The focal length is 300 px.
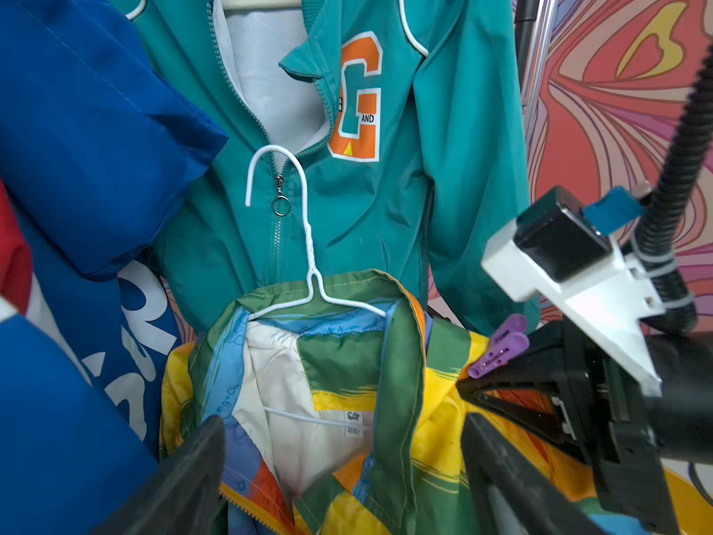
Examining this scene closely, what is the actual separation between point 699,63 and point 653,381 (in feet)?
2.019

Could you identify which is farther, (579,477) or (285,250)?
(285,250)

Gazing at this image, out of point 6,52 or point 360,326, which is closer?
point 6,52

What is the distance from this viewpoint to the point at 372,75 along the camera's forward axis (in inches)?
9.93

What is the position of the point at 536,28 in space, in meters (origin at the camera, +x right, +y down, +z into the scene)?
(0.400, -0.499, 0.679)

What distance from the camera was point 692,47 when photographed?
479 mm

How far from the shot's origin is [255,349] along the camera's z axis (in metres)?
0.261

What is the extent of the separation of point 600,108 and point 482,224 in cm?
55.7

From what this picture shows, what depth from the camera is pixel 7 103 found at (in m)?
0.137

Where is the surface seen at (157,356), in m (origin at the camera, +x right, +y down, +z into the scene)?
(-0.237, 0.099, 0.346)

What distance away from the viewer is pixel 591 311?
143 mm

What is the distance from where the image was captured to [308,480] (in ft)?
0.800

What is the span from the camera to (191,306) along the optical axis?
35.7cm

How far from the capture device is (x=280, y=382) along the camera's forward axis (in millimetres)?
257

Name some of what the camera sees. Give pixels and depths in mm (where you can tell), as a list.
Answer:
- white wire hanger (309, 240)
- purple clothespin (498, 347): 196 mm

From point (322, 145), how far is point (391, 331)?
6.69 inches

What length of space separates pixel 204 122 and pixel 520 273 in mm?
216

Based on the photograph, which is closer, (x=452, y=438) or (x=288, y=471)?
(x=452, y=438)
